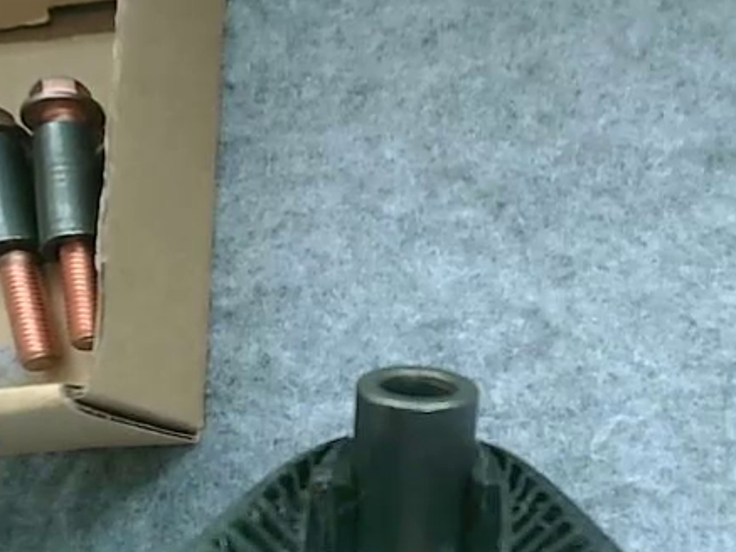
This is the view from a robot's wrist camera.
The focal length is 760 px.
Along the camera's viewing axis, the spot at pixel (x=233, y=216) is 21.0 centimetres out.
The distance from the camera to the spot at pixel (x=105, y=93) is 23.3 centimetres.
The estimated distance from the spot at pixel (x=170, y=113) to the sleeve at (x=410, y=502) is 12.0 centimetres.
In this image, the depth of the sleeve at (x=410, y=502) is roughly 11.0 centimetres.
The straight-line distance between the spot at pixel (x=310, y=66) and the spot at pixel (x=233, y=216) is 4.8 centimetres.
